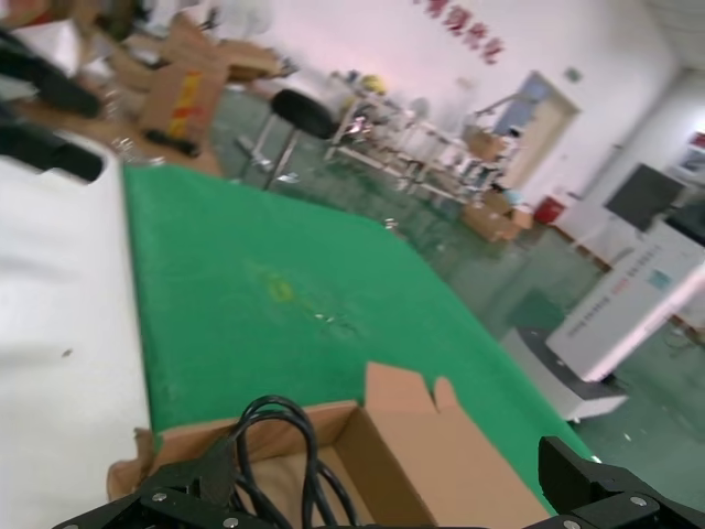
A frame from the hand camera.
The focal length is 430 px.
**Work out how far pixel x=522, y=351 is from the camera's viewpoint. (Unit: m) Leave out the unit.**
2.231

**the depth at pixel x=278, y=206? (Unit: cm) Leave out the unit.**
78.1

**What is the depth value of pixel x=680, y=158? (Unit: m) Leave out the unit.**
5.792

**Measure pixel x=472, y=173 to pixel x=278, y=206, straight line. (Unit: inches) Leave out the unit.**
198.2

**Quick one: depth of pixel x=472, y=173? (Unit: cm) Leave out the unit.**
543.0

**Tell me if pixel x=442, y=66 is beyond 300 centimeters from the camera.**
Yes.

